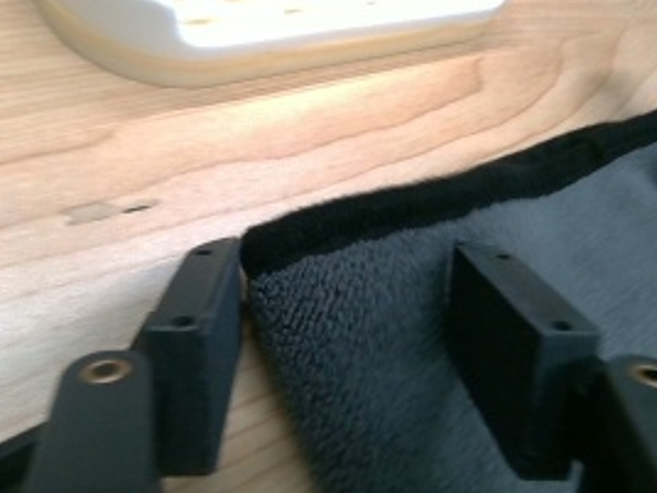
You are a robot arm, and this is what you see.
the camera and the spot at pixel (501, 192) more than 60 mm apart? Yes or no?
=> yes
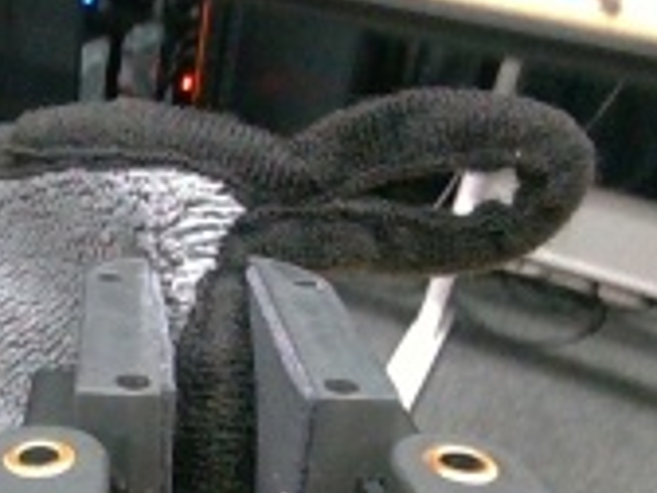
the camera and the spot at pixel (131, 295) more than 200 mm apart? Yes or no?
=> no
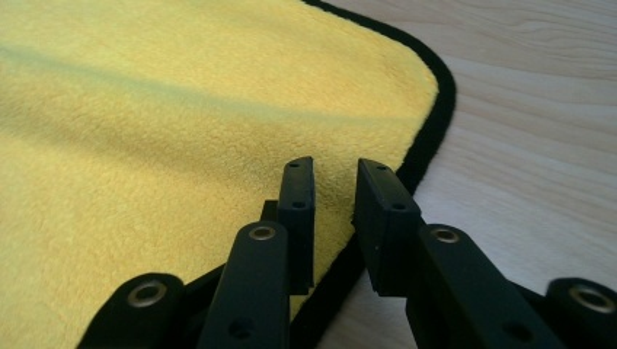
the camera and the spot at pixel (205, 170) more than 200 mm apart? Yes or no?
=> no
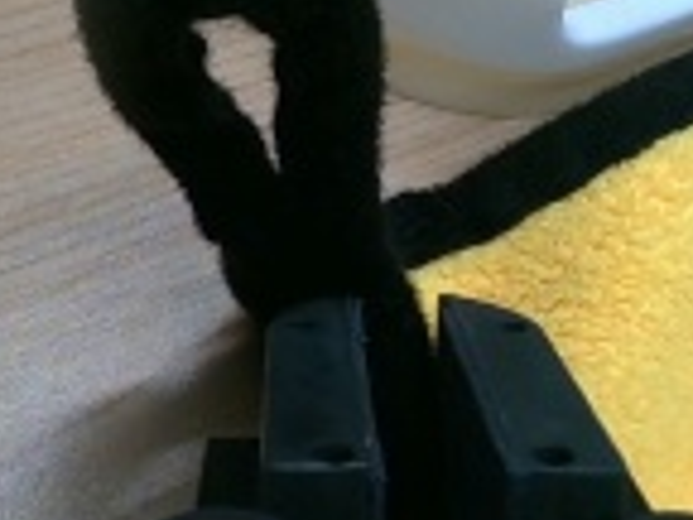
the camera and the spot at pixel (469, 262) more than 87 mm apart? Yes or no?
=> yes
